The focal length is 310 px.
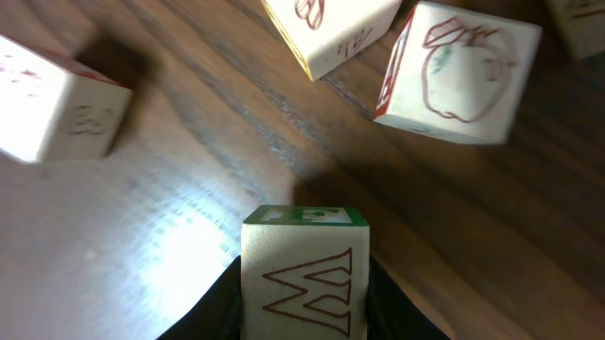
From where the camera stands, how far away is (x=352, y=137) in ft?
0.359

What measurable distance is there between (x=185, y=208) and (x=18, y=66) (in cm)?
6.6

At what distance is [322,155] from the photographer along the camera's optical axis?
11.1cm

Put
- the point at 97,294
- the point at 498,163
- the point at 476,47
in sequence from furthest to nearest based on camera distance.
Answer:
1. the point at 97,294
2. the point at 498,163
3. the point at 476,47

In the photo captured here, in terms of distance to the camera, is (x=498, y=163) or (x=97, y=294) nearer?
(x=498, y=163)

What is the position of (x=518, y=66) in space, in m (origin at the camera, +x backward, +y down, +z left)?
(-0.074, -0.025, -0.053)

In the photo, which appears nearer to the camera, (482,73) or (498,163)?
(482,73)

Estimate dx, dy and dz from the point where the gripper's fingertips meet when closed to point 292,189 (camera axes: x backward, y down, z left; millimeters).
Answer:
(-18, -27, 2)

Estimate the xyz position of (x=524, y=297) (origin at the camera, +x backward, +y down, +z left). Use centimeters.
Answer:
(-10.7, 4.5, -7.9)

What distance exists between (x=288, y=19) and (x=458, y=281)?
0.339ft

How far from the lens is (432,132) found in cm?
9.3

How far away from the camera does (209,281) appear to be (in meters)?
0.119

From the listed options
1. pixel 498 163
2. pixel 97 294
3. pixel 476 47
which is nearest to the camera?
pixel 476 47

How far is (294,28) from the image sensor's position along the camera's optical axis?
0.080m

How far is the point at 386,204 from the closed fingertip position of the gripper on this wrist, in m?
0.041

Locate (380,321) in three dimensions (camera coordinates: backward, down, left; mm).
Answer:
(-68, 34, -18)

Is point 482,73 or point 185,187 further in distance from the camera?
point 185,187

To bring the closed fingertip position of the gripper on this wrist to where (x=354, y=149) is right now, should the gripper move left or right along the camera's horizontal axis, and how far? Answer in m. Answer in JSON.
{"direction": "right", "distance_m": 0.020}

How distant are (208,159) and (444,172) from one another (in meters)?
0.086

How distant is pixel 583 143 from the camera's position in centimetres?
10.1

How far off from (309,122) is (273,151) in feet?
0.055

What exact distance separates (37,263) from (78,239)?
0.023 meters

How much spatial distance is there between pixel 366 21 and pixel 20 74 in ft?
0.329

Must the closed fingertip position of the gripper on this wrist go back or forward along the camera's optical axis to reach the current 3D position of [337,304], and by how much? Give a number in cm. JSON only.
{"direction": "back", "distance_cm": 2.4}

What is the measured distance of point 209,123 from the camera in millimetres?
115

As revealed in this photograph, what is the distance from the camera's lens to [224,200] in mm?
116

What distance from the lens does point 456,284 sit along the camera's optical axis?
0.109 m
